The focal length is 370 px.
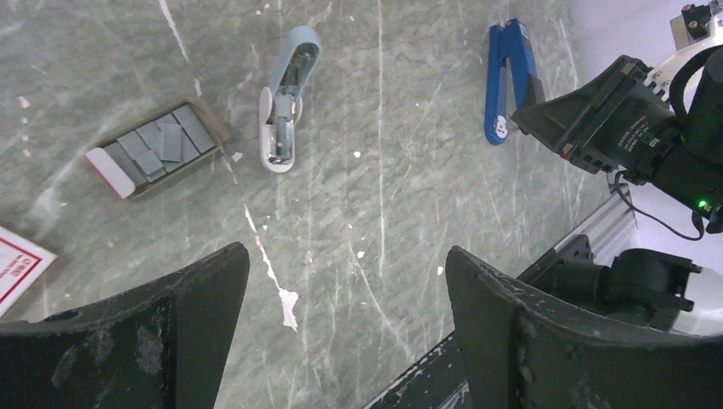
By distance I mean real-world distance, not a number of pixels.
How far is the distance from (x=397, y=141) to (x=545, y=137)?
15.3 cm

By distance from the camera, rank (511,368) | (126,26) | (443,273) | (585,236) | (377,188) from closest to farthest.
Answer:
(511,368) < (126,26) < (377,188) < (443,273) < (585,236)

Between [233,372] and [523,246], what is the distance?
38.9 cm

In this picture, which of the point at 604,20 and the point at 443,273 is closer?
the point at 443,273

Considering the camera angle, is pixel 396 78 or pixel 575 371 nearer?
pixel 575 371

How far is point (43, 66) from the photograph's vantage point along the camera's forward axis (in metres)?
0.23

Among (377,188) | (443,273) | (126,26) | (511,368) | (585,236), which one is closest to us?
(511,368)

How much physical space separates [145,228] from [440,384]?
33.1 centimetres

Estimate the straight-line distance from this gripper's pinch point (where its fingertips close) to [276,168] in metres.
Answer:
0.17

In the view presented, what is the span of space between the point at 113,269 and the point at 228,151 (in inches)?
4.47

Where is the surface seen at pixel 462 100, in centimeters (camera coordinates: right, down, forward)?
(12.1, -12.6, 43.6)

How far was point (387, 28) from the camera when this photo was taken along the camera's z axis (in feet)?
1.23

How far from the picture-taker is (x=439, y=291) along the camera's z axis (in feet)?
1.33

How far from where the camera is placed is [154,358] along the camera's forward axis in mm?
81

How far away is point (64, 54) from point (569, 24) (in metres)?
0.66

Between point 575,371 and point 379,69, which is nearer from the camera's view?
point 575,371

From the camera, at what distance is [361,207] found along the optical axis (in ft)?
1.16

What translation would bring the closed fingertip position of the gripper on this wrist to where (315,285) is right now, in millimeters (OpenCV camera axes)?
(-33, 52, 174)

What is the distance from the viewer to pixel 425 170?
15.71 inches

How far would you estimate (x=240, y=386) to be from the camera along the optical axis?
286 mm

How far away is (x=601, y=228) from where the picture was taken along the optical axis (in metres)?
0.61

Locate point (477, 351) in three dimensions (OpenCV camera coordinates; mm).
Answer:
(35, 43, 109)

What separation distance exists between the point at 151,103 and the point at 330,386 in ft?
0.89

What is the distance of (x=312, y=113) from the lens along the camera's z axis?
32.7cm

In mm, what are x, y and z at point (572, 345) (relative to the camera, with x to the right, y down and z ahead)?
(36, 23, 61)

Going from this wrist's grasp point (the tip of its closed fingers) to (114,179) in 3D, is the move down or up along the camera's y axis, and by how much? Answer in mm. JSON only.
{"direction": "up", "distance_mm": 35}

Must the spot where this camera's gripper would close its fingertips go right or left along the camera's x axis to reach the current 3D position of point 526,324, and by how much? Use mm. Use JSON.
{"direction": "right", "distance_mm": 41}
